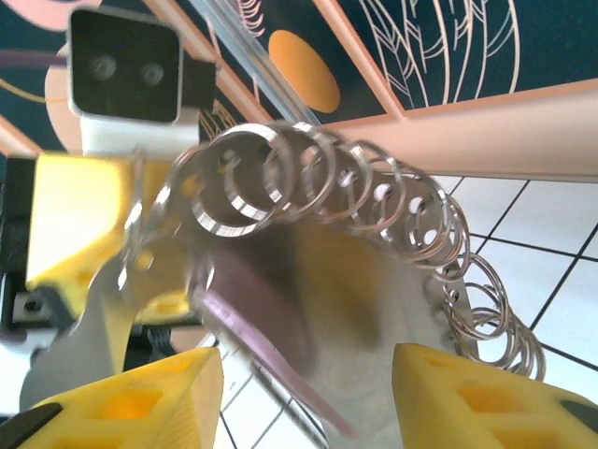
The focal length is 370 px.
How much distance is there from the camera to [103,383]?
71 millimetres

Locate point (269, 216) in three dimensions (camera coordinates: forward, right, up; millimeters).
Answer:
(87, -7, 3)

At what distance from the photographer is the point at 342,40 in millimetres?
550

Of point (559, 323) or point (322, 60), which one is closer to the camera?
point (559, 323)

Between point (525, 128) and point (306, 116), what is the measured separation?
45.1cm

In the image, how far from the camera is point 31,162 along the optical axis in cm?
13.9

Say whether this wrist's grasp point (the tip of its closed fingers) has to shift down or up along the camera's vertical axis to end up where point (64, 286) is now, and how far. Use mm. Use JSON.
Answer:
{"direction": "up", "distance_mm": 20}

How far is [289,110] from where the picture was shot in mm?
784

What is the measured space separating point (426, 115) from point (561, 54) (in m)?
0.207

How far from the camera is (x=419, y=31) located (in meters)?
0.444

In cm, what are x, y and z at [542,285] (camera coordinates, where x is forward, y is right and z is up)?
(36.4, 24.3, -5.7)

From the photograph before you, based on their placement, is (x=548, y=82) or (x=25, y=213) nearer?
(x=25, y=213)

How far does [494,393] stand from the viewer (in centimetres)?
7.0

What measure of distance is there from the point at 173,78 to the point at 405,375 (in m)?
0.145

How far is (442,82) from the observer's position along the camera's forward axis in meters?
0.480

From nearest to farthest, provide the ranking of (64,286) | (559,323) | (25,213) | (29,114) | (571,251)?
(64,286), (25,213), (559,323), (571,251), (29,114)

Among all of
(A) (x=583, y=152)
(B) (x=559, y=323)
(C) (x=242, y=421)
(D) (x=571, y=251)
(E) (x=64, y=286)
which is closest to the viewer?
(E) (x=64, y=286)

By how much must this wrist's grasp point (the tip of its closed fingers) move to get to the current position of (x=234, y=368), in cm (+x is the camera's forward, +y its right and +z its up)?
(51.2, -10.8, -19.5)

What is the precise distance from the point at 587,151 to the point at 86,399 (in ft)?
1.666

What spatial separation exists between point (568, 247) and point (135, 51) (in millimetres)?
420

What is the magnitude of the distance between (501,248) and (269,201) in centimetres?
41.8

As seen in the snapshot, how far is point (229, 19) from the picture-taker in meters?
0.691

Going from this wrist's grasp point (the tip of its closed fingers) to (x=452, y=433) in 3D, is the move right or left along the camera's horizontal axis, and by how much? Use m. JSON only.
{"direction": "right", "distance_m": 0.023}

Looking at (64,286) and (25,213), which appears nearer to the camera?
(64,286)

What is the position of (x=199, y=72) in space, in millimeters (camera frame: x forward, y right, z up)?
(167, -45, 71)

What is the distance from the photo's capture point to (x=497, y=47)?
1.283 feet

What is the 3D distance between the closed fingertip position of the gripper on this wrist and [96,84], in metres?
0.135
